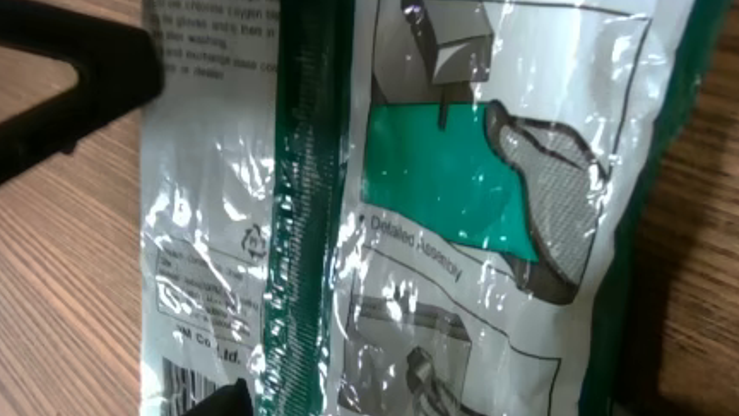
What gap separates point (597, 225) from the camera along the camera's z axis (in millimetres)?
70

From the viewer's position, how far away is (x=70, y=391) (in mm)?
255

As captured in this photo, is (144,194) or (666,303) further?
(144,194)

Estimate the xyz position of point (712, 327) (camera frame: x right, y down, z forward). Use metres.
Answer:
(0.052, 0.018, 0.079)

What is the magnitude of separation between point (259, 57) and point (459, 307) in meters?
0.07

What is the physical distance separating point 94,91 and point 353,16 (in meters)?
0.06

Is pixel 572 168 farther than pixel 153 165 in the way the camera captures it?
No

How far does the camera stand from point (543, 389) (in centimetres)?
7.8

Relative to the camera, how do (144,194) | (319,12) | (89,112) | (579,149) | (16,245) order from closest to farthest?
(579,149) < (319,12) < (89,112) < (144,194) < (16,245)

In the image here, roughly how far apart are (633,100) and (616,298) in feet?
0.09

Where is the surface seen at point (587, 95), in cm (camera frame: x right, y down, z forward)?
(2.8, -1.4, 6.8)

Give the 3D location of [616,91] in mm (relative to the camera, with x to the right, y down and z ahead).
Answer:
(31, -14, 66)

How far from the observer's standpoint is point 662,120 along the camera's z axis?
6.5cm

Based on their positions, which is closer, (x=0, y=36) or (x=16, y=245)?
(x=0, y=36)

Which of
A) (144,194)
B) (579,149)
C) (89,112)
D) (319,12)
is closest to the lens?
(579,149)

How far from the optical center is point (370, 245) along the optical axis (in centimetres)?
10.3

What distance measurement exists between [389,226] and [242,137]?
0.04m

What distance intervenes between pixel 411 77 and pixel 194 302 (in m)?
0.09

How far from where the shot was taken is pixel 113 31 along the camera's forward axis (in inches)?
4.91

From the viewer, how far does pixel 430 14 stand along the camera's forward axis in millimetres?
85

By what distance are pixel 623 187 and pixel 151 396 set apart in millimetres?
151

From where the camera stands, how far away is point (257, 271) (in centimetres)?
12.8

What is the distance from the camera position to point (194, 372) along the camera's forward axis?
0.15 m
